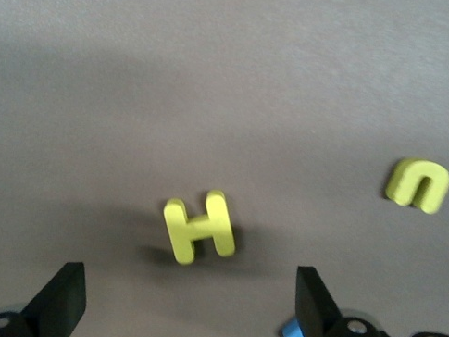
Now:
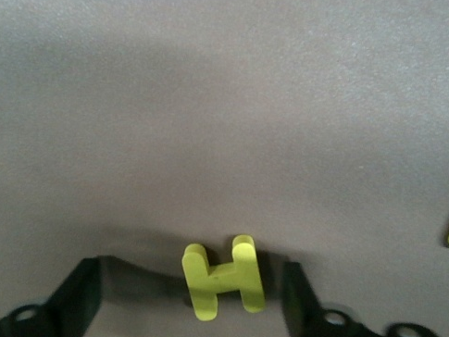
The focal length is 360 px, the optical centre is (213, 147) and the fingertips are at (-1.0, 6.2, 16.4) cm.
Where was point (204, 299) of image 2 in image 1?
[182, 244]
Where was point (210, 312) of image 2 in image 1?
[188, 255]
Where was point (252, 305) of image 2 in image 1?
[224, 249]
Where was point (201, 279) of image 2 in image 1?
[180, 227]
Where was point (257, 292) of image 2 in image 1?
[228, 237]
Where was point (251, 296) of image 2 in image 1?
[223, 242]
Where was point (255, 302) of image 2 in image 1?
[226, 246]
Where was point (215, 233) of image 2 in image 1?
[191, 189]
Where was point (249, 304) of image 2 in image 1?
[221, 248]
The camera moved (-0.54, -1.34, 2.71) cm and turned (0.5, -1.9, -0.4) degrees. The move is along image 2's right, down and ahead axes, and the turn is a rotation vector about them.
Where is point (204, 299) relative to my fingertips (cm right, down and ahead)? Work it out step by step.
Match in image 1: (182, 244)
Lens distortion: small
Without the rotation = (182, 244) rotated by (-0.5, 1.9, 0.4) degrees = (193, 247)
Shift in y = 247 - 299 = -52 px
Pixels from centre = 247 - 147 = 100 px
Depth = (focal length * move down - pixels from centre * move ahead) / shift = (360 * (-1.34) - 100 * 2.71) / (-52) = (-482.4 - 271) / (-52) = -753.4 / (-52) = 14.5 cm
Right of the camera = (x - centre x) * depth / focal length = (204 - 213) * 14.5 / 360 = -0.4 cm
Down from the camera = (y - centre y) * depth / focal length = (299 - 147) * 14.5 / 360 = 6.1 cm
Offset = (right, down, depth) - fingertips = (-0.4, 6.1, 14.5) - (-1.0, 6.2, 16.4) = (0.6, -0.1, -1.9) cm
Would the fingertips close on that exact spot? yes
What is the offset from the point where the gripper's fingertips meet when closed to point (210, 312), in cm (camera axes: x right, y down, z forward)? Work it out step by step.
Match in image 1: (188, 255)
Lens distortion: small
Without the rotation = (188, 255) rotated by (-0.5, 1.9, 0.4) degrees = (199, 258)
Shift in y = 258 - 312 = -54 px
Pixels from centre = 258 - 147 = 111 px
Depth = (focal length * move down - pixels from centre * move ahead) / shift = (360 * (-1.34) - 111 * 2.71) / (-54) = (-482.4 - 300.81) / (-54) = -783.21 / (-54) = 14.5 cm
Right of the camera = (x - centre x) * depth / focal length = (210 - 213) * 14.5 / 360 = -0.1 cm
Down from the camera = (y - centre y) * depth / focal length = (312 - 147) * 14.5 / 360 = 6.6 cm
Offset = (right, down, depth) - fingertips = (-0.1, 6.6, 14.5) - (-1.0, 6.2, 16.4) = (0.9, 0.4, -1.9) cm
Would the fingertips close on that exact spot? yes
